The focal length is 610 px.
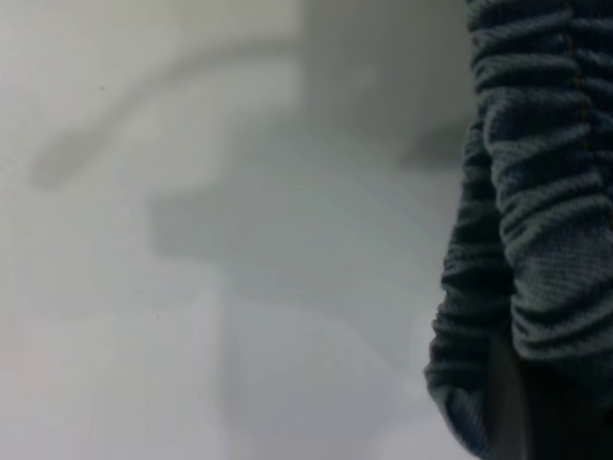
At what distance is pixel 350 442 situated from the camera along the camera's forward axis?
11.79 inches

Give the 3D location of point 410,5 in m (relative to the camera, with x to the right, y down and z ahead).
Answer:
(0.042, -0.092, 0.253)

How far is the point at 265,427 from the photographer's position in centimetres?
29.9

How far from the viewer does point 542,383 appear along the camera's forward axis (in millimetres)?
101

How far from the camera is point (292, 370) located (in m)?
0.292

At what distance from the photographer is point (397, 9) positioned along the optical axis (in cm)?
25.3

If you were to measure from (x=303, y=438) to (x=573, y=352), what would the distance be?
21.7 centimetres

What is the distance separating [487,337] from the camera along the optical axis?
12.4 centimetres

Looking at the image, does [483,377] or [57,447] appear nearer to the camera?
[483,377]

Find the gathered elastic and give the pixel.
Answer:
(545, 189)

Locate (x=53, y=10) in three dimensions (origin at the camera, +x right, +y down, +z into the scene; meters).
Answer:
(-0.103, -0.089, 0.253)

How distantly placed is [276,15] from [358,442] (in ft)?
0.660

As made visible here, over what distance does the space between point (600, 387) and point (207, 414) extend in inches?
9.03

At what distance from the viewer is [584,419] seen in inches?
3.62

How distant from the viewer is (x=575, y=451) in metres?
0.081

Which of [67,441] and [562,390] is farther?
[67,441]

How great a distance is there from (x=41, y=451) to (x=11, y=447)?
0.047 ft
